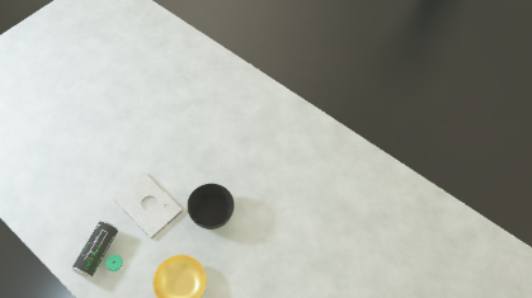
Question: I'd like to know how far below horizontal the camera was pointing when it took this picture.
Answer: 59°.

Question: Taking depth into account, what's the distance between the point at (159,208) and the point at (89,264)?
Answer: 21.7 cm.

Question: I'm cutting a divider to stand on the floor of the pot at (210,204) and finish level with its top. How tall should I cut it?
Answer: 5.4 cm.

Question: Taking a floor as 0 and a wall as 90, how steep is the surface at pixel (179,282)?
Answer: 0°.

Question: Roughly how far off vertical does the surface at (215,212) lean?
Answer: 90°.

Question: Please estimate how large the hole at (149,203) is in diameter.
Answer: 4.2 cm.

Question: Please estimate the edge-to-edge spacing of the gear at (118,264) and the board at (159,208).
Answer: 8.3 cm.

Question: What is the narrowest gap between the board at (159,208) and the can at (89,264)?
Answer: 4.5 cm.

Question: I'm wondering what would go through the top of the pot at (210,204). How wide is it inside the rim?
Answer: 11.6 cm.

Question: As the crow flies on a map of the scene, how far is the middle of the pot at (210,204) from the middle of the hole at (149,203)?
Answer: 16.6 cm.

